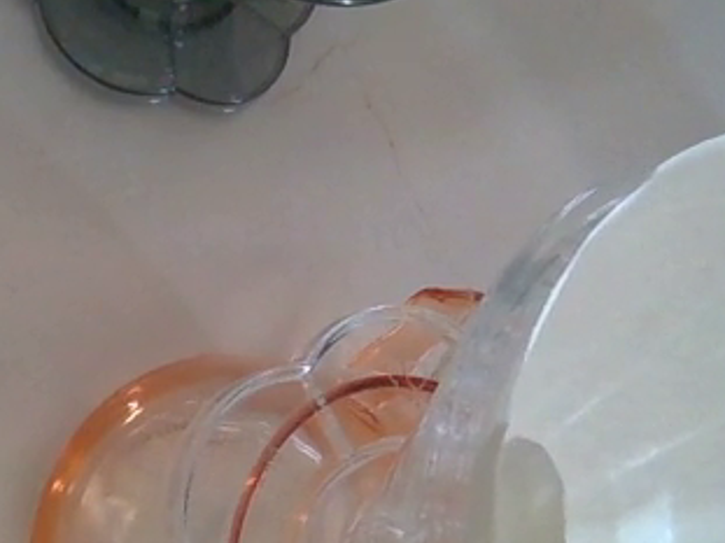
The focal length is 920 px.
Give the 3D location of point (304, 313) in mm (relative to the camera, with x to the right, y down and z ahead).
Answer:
(-18, 13, 270)

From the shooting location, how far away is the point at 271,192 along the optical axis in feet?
0.897

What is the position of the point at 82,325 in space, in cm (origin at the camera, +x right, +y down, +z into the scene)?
(-7.3, 1.4, 23.2)

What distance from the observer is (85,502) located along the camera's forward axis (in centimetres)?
22.0

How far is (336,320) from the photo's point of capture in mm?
276

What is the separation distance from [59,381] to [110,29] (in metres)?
0.096

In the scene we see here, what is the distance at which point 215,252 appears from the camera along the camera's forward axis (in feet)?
0.850

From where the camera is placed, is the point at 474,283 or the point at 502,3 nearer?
the point at 474,283

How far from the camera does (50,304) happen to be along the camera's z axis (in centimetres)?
22.9

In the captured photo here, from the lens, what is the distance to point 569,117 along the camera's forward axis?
13.88 inches

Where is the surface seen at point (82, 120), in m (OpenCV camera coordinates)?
(-0.076, -0.041, 0.245)

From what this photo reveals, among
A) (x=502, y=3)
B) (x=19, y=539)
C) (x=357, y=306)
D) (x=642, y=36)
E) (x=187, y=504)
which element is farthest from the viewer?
(x=642, y=36)

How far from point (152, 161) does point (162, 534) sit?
102mm

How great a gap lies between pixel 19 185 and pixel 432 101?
0.145 metres

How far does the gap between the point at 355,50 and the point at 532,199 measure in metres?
0.082

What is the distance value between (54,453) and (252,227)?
0.286 ft

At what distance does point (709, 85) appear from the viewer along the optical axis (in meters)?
0.403

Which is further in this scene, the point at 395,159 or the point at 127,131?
the point at 395,159

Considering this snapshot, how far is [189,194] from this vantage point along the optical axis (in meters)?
0.258

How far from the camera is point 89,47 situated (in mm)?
241

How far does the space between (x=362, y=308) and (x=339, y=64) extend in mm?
79

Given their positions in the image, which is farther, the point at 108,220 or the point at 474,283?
the point at 474,283

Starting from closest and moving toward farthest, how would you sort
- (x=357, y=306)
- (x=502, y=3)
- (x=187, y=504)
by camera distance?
(x=187, y=504)
(x=357, y=306)
(x=502, y=3)
